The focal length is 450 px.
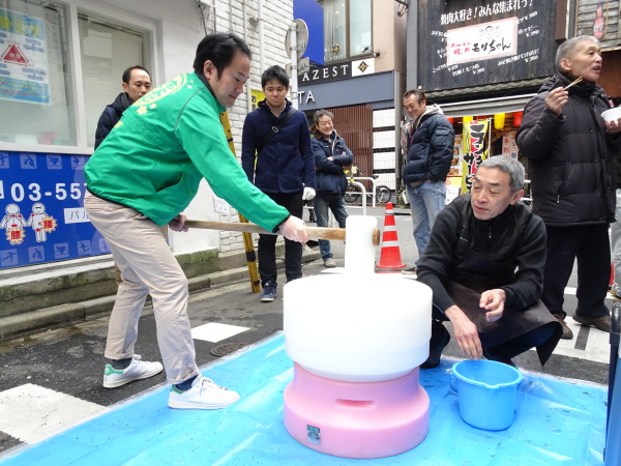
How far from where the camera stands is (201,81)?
2.09m

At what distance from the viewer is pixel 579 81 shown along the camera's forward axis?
291 cm

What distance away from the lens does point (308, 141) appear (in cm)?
421

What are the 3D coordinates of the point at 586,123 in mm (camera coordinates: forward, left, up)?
(2957, -1815, 718)

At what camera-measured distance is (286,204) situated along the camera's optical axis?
4.16 meters

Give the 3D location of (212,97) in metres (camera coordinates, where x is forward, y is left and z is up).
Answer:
(2.09, 0.46, 0.63)

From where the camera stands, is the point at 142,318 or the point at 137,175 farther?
the point at 142,318

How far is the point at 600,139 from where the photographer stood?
2.98m

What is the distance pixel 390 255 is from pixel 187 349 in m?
2.61

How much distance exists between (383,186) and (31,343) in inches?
563

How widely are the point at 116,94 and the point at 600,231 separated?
446 centimetres

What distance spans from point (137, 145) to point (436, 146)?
3312 mm

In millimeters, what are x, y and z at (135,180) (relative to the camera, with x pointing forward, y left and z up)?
(2066, 807, 240)

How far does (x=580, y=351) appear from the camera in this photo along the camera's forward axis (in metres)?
2.84

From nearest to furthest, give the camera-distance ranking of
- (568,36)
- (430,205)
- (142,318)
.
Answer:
1. (142,318)
2. (430,205)
3. (568,36)

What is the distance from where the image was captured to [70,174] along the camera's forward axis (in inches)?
153

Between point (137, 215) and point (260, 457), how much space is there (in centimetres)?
118

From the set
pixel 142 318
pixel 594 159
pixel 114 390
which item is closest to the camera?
pixel 114 390

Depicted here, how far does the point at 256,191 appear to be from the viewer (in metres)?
1.92

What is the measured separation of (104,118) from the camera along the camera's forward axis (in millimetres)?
3182

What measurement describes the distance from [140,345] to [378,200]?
14.0 m

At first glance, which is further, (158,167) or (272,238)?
(272,238)

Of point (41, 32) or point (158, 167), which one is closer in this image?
point (158, 167)
